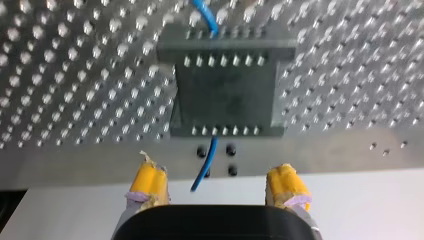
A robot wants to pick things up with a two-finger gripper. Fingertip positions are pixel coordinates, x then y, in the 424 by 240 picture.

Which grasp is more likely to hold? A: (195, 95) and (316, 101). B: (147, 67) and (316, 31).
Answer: B

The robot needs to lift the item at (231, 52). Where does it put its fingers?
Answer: [[157, 64], [289, 63]]

